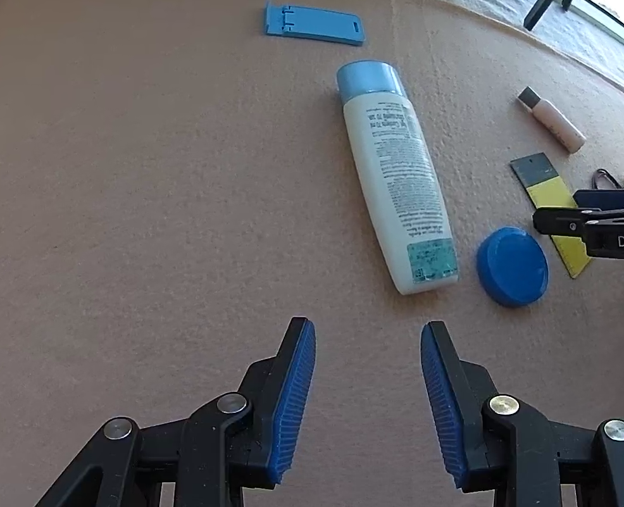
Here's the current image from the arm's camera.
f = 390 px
**Question:** What's the z-distance of the surface at (342,25) from the camera?
**Answer:** 26.2 centimeters.

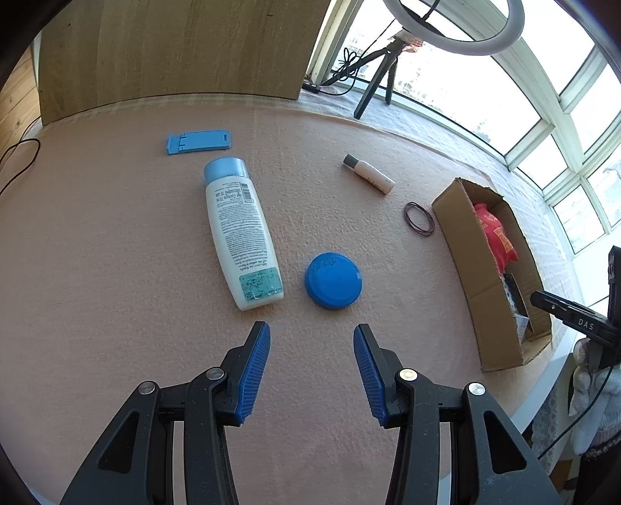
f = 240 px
**Question:** What's the z-distance of the surface at (470,309) from the camera?
**Answer:** 25.1 centimeters.

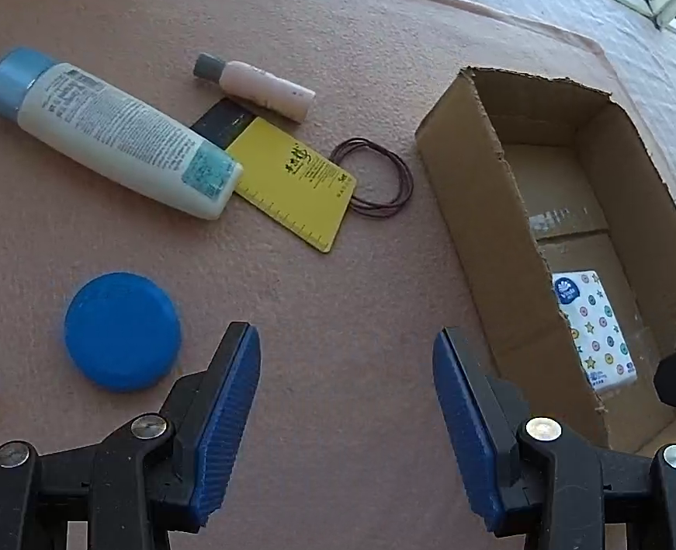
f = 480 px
**Question:** What's the z-distance of the surface at (504,450) from the camera?
**Answer:** 7.5 centimeters.

